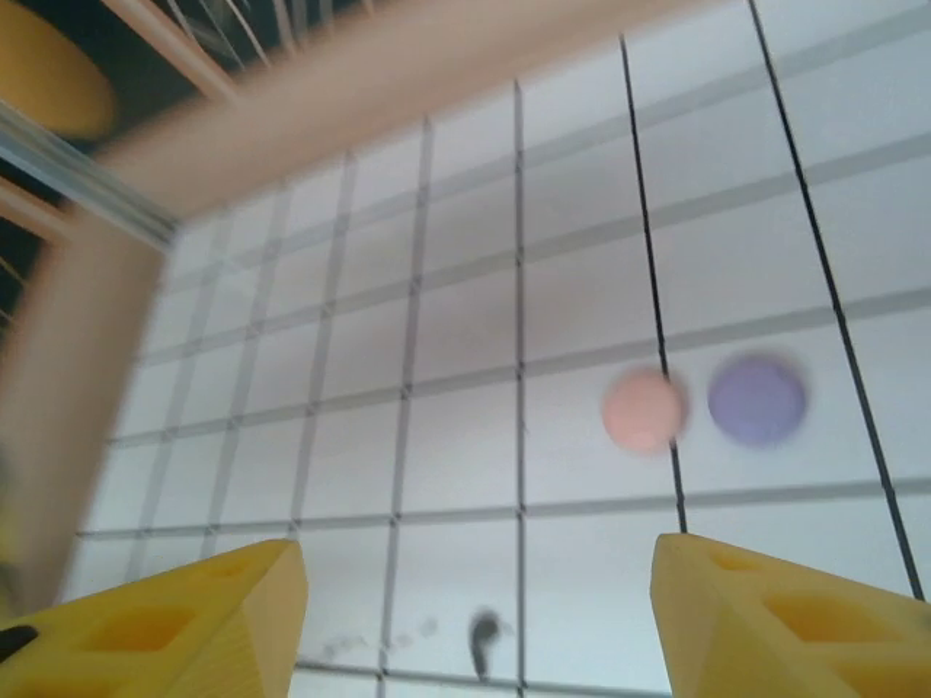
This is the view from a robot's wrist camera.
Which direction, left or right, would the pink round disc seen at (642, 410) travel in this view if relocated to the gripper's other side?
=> left
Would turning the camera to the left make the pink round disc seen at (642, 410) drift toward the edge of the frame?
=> yes
